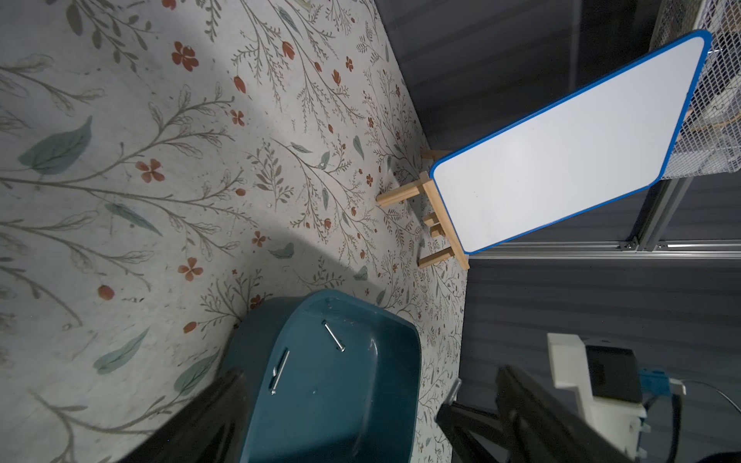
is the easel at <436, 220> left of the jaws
No
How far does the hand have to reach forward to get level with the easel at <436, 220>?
0.309m
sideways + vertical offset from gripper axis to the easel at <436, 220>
Right by 0.106m, down by 0.082m
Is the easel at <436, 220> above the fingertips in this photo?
Yes
